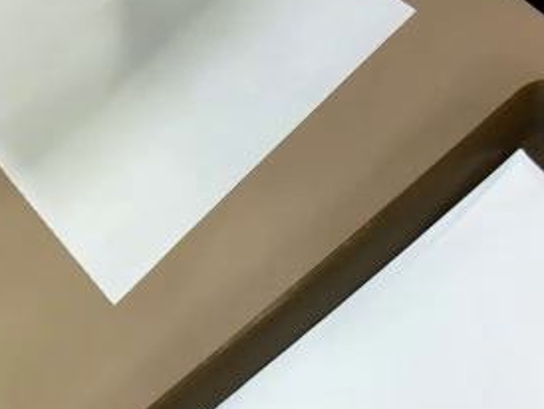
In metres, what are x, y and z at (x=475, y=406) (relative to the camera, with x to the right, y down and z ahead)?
(0.117, 0.111, 0.385)

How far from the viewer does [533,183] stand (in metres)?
0.425

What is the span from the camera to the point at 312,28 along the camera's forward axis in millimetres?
513

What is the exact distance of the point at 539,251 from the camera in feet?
1.341

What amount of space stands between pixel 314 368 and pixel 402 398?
5.5 cm

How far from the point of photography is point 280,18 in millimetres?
524

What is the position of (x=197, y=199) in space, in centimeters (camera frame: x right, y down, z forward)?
(-5.0, -0.4, 48.4)

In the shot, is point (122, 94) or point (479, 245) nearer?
point (479, 245)

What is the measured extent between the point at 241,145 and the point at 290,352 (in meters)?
0.149

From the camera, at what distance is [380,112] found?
47.4 centimetres

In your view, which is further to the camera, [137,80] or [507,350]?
[137,80]

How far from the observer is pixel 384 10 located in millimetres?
504

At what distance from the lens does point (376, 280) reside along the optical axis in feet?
1.400

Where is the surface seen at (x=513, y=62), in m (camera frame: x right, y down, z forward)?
(0.164, -0.098, 0.465)

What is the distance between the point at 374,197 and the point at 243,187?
8.8 centimetres

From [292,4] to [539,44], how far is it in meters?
0.181

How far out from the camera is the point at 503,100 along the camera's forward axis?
0.456m

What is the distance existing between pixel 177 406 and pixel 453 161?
0.719ft

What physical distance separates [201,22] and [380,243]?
0.233 metres

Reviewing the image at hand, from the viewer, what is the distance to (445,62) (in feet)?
1.563
